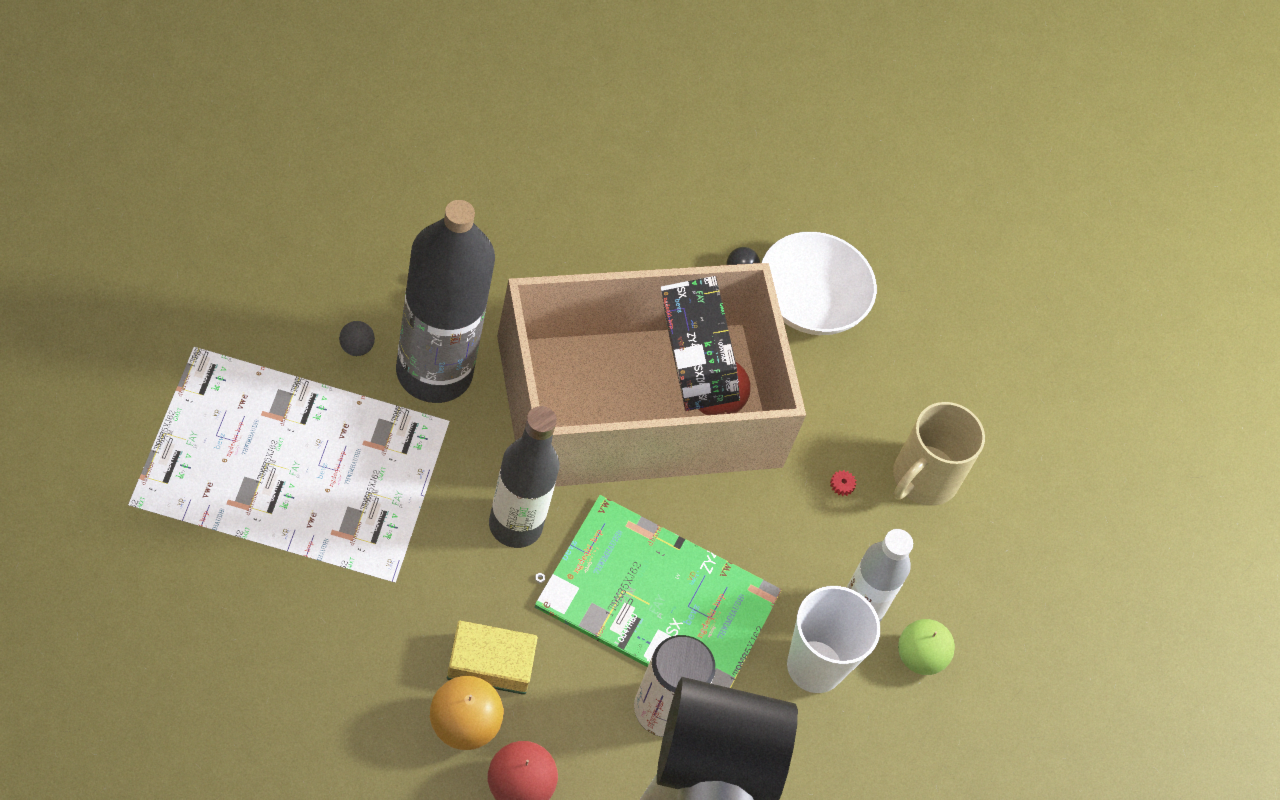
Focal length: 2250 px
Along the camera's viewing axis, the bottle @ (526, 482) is 2.33m out.
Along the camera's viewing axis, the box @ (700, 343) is 2.46m out.
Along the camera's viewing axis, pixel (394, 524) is 2.44m out.
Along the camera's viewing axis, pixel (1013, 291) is 2.74m out.
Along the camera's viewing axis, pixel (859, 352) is 2.66m out.
